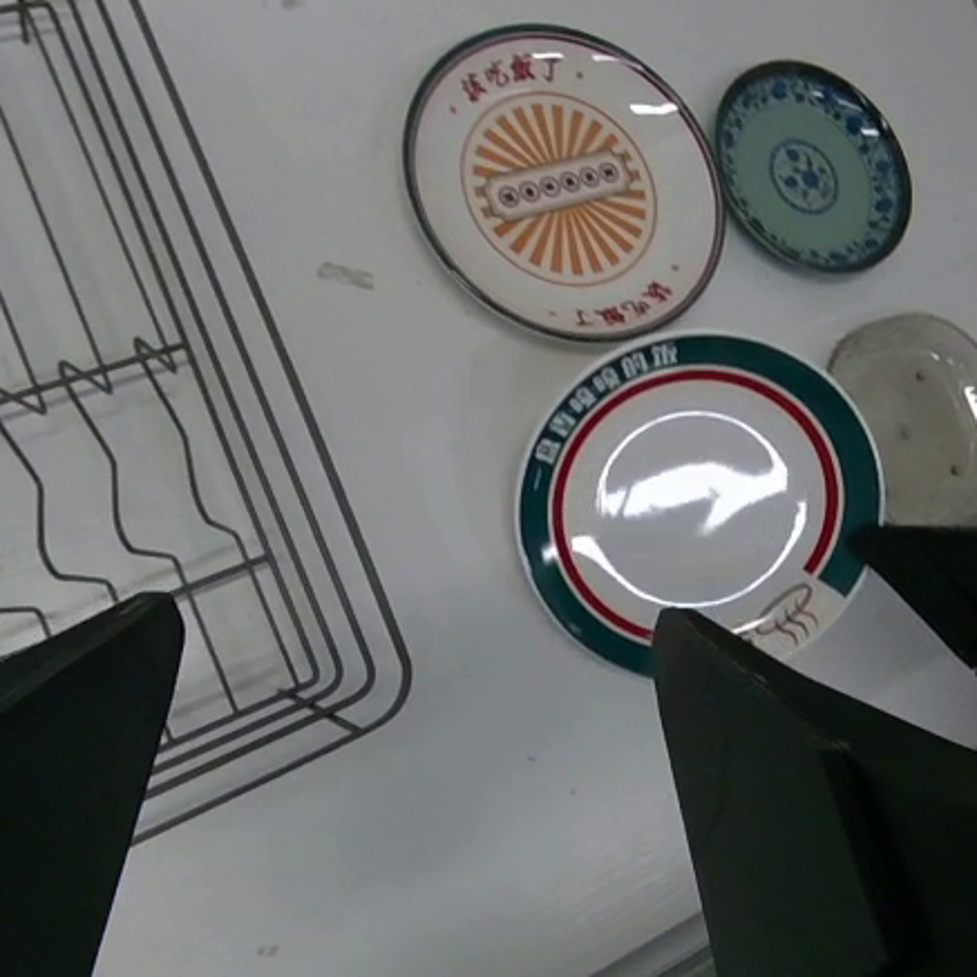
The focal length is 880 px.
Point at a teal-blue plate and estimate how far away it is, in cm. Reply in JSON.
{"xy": [808, 153], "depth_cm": 57.7}
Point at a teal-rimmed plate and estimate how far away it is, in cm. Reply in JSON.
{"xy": [703, 477], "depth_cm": 45.7}
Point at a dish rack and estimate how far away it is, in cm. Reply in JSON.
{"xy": [23, 405], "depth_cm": 41.2}
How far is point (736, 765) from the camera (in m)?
0.11
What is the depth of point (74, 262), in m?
0.43
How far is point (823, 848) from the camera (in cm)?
8.2
